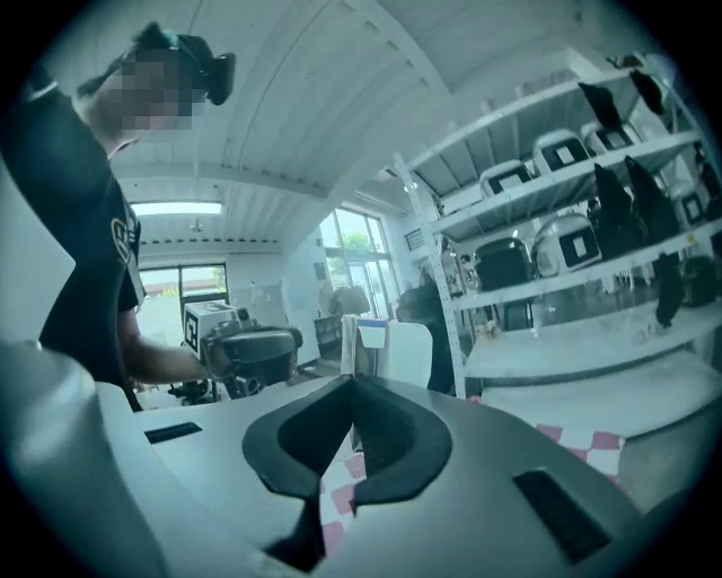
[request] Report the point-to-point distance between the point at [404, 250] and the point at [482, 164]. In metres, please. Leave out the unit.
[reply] 5.80
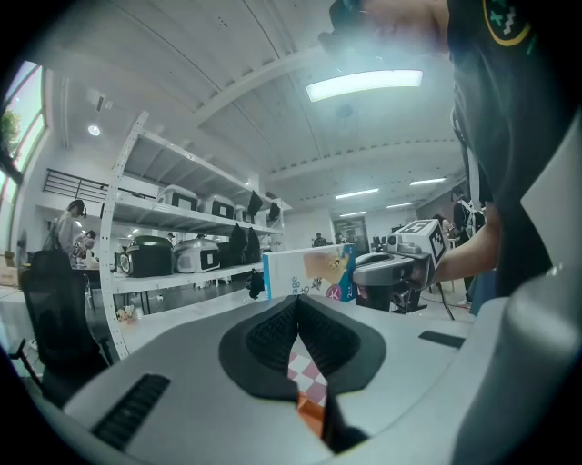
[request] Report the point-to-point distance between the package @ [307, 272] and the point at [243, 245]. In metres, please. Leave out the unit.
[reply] 1.12
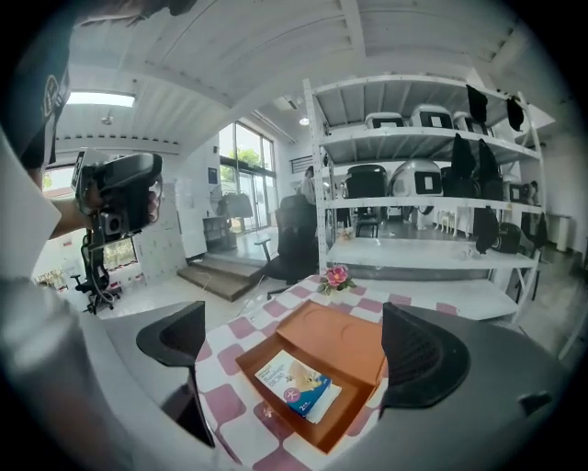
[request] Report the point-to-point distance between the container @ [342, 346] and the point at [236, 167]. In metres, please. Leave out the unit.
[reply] 5.24
